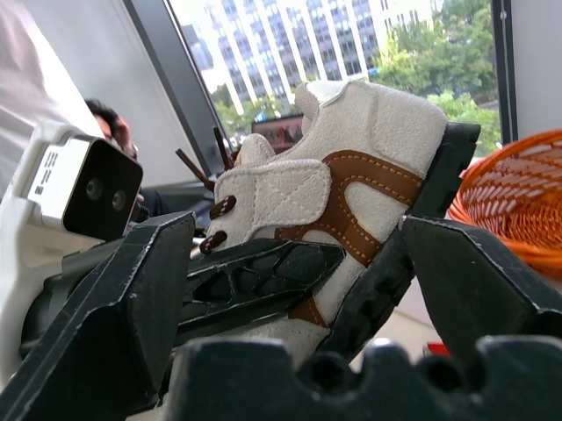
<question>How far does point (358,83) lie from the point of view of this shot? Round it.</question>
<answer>Somewhere near 12 centimetres.</answer>
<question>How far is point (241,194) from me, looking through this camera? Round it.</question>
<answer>Roughly 12 centimetres.</answer>
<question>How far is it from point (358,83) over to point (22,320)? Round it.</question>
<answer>14 centimetres or so.</answer>
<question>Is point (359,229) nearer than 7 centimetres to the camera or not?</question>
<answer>no</answer>
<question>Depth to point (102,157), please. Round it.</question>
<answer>Looks like 13 centimetres.</answer>
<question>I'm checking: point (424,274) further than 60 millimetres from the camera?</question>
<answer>yes</answer>
